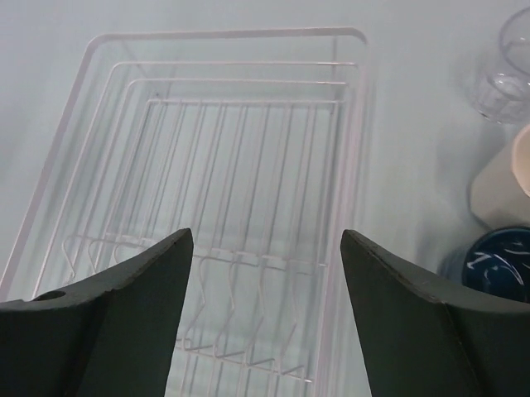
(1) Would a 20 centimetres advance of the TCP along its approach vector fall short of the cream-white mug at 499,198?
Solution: nope
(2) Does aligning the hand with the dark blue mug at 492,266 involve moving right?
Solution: yep
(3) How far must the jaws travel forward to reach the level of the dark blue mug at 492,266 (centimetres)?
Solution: Something like 5.7 centimetres.
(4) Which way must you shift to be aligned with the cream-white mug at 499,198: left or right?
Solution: That's right.
